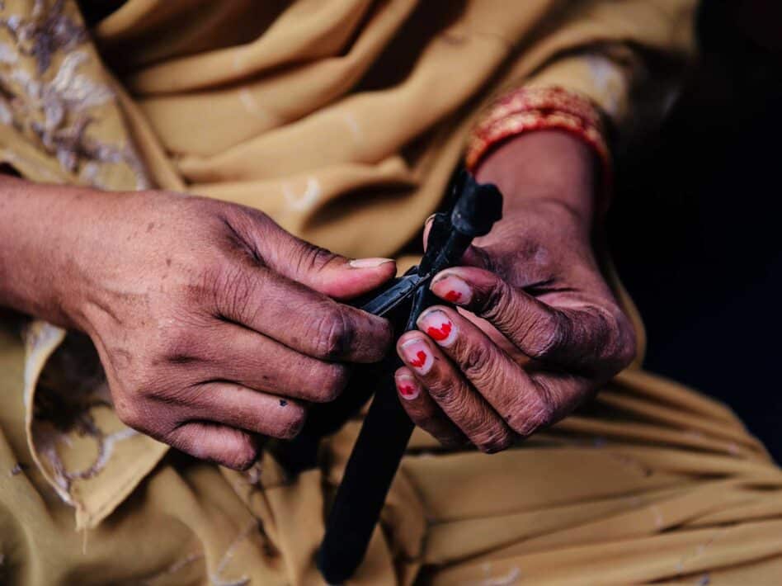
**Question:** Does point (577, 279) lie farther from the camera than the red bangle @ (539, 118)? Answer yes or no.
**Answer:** no

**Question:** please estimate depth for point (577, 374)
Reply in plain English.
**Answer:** Close to 47.2 centimetres.

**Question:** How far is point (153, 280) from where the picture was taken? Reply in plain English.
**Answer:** Close to 43.0 centimetres.

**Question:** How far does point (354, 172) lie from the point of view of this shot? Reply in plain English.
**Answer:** Roughly 54.2 centimetres from the viewpoint.

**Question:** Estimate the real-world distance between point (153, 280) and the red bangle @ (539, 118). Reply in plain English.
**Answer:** My estimate is 23.5 centimetres.

